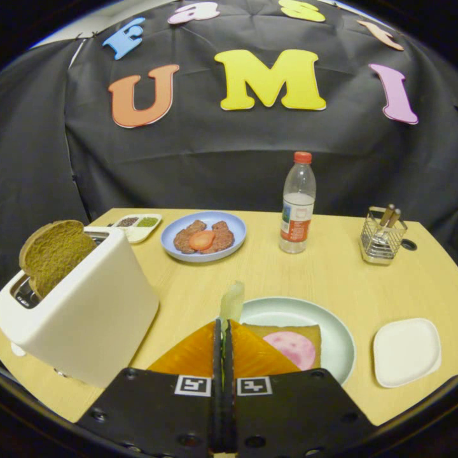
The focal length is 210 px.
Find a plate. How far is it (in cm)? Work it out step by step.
Position in the image: (210, 217)
Endpoints: (161, 236), (245, 236)
Size in the image = 245 - 161 = 84 px
Actual size ≈ 20.9 cm
Depth = focal length * actual size / size in the image = 210 * 20.9 / 84 = 52.2 cm
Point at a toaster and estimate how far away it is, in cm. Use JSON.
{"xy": [80, 326], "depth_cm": 13.9}
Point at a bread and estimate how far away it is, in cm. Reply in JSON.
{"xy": [60, 245], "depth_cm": 16.0}
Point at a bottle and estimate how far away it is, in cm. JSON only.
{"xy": [300, 182], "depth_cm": 35.9}
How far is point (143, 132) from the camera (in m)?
0.646
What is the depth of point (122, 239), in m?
0.227
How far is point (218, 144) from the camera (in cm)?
65.9
